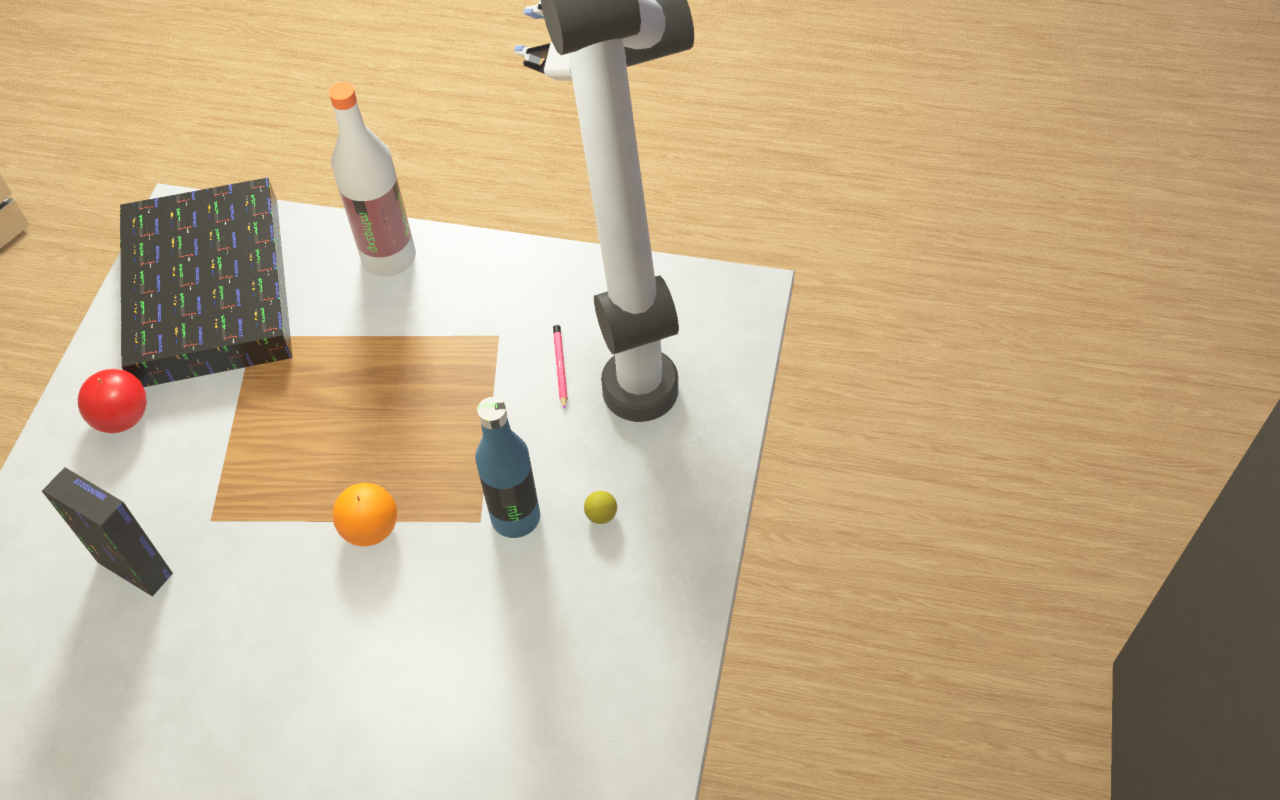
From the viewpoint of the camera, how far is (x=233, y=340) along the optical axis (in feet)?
5.679

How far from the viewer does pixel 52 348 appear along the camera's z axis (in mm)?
2614

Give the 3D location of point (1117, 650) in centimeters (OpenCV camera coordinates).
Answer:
(77.1, 40.4, 219.5)

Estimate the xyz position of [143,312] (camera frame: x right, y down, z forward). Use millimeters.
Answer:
(-643, -113, 1762)

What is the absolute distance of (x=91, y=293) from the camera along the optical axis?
8.820 ft

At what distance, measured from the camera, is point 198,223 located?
72.67 inches

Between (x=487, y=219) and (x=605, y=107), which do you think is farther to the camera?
(x=487, y=219)

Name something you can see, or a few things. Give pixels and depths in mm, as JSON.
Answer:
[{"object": "bottle", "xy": [369, 190], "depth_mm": 1710}, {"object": "ball", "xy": [600, 507], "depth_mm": 1591}]

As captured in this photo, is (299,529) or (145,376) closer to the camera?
(299,529)

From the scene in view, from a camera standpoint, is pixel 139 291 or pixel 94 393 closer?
pixel 94 393

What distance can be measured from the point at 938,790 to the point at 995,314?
0.939 metres

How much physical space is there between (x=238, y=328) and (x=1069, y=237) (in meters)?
1.673

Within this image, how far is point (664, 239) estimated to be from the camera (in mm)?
2717

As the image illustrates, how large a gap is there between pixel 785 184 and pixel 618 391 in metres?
1.230

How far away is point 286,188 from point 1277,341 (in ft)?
6.470

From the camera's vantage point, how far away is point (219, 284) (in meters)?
1.784

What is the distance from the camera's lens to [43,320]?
2.654 meters

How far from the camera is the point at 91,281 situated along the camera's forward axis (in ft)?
8.878
